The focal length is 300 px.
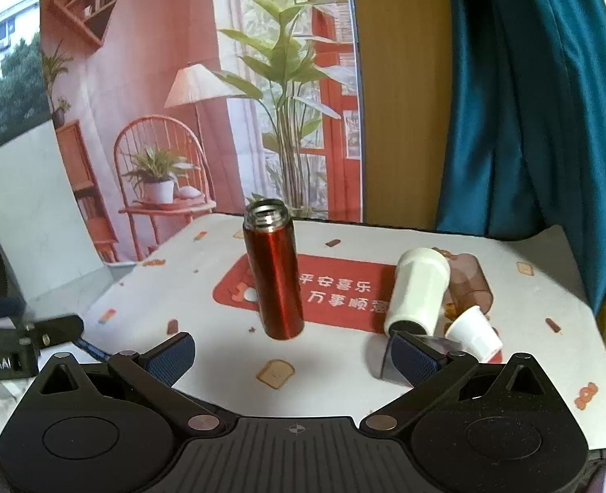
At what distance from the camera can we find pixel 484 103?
0.462 meters

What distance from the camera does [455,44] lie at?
0.430 metres

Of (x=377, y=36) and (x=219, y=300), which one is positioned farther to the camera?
(x=377, y=36)

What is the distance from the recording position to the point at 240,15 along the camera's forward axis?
2.197 ft

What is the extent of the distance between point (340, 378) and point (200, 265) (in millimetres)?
397

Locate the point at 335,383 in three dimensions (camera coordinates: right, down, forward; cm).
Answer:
(4.3, 17.7, 36.2)

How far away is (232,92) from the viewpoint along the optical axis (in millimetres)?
808

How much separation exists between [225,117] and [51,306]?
61.28 inches

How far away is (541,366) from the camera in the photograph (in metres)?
0.318

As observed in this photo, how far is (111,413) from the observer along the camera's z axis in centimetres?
5.0

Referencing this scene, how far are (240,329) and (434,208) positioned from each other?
20.81 inches

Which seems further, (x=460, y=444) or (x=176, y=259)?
(x=176, y=259)

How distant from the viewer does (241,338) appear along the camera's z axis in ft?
1.451

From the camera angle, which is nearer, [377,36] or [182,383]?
[182,383]

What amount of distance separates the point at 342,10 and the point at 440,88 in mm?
368

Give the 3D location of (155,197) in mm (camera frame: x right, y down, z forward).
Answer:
(-558, -193, 1044)

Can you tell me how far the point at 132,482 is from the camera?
33 mm

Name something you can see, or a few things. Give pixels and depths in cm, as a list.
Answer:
- white tumbler [419, 290]: 39.1 cm
- brown translucent cup [471, 282]: 41.8 cm
- small white paper cup [475, 336]: 33.5 cm
- tablecloth [331, 364]: 38.9 cm
